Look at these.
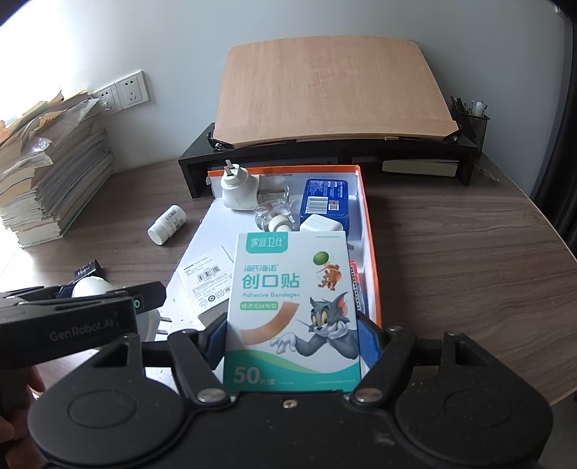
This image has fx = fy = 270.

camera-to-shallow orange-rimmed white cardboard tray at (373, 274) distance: 21.4 cm
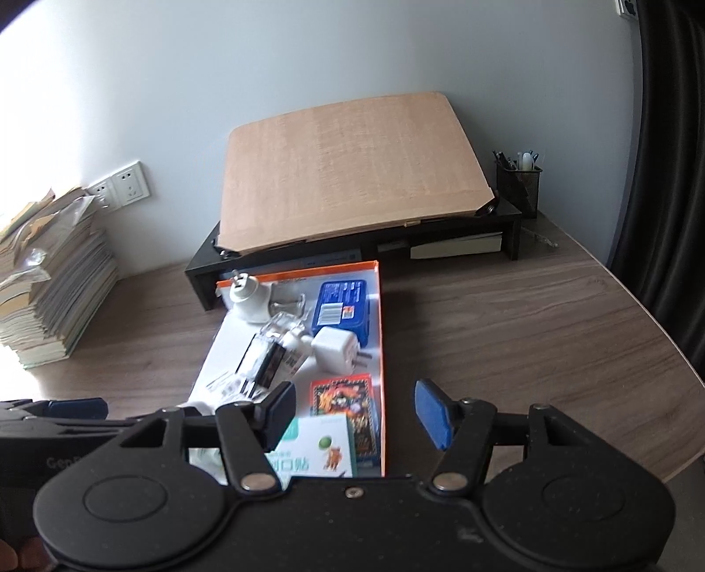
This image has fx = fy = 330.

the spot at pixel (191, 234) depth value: 61.7 cm
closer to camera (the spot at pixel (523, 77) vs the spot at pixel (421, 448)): The spot at pixel (421, 448)
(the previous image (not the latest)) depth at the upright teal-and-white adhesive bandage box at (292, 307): 12.7 cm
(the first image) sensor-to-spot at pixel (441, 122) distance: 32.8 cm
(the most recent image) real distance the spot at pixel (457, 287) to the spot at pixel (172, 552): 42.0 cm
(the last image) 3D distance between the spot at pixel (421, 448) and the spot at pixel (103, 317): 64.4 cm
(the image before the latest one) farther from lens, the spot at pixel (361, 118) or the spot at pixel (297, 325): The spot at pixel (361, 118)
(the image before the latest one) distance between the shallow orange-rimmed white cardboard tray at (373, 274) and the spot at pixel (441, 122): 29.4 cm
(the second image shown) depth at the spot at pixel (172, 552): 3.4 cm
